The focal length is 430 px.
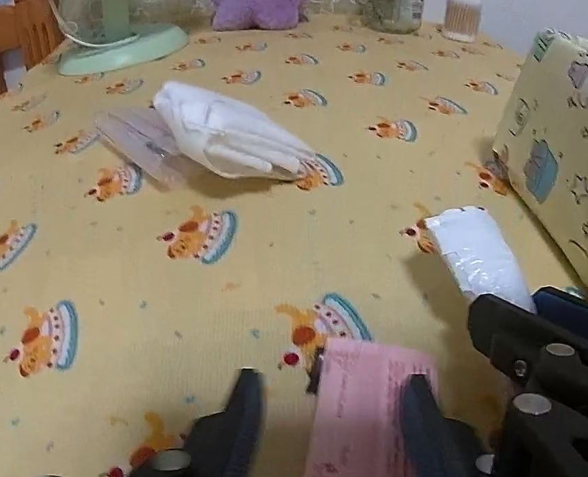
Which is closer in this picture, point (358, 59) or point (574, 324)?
point (574, 324)

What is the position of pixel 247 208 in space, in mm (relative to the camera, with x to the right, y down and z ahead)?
(-24, -15, 217)

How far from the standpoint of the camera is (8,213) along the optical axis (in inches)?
8.73

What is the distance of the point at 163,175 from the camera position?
0.223 meters

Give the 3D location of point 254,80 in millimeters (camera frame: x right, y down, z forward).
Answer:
(-38, -146, 371)

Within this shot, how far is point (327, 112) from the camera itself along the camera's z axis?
0.312m

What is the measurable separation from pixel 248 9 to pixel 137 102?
0.275m

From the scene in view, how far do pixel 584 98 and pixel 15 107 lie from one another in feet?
1.593

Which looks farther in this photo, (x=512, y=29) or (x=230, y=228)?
(x=512, y=29)

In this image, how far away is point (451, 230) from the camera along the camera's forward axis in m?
0.149

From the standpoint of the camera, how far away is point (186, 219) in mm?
211

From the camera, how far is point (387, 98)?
0.340 meters

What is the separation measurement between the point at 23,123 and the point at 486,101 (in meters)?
0.430

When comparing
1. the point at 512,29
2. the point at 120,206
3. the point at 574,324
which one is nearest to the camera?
the point at 574,324

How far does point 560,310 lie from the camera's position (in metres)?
0.115

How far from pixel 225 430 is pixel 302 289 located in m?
0.093

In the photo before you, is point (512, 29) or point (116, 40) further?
point (512, 29)

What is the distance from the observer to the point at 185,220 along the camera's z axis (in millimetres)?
210

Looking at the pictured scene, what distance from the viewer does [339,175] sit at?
0.242 meters

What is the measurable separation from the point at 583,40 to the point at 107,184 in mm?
296

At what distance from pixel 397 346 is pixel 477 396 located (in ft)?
0.114

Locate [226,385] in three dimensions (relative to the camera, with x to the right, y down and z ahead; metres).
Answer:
(-0.024, 0.050, 0.139)

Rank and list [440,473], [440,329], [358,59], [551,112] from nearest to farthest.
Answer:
1. [440,473]
2. [440,329]
3. [551,112]
4. [358,59]
